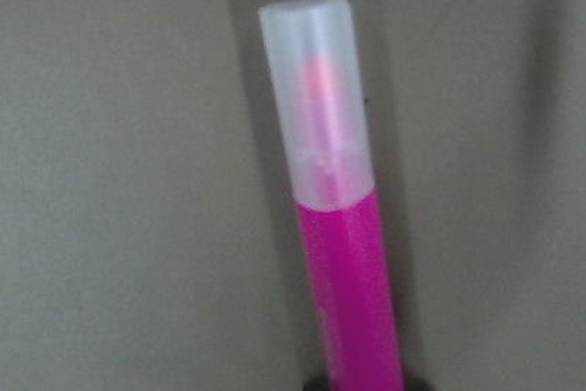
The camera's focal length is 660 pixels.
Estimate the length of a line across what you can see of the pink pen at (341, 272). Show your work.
True size: about 1.5 cm
Endpoints: (309, 278), (385, 265)
Apparent size = sqrt((385 - 309)^2 + (278 - 265)^2) = 77 px
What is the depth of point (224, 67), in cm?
12.3
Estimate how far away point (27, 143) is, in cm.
13.0
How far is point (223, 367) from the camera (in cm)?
15.2
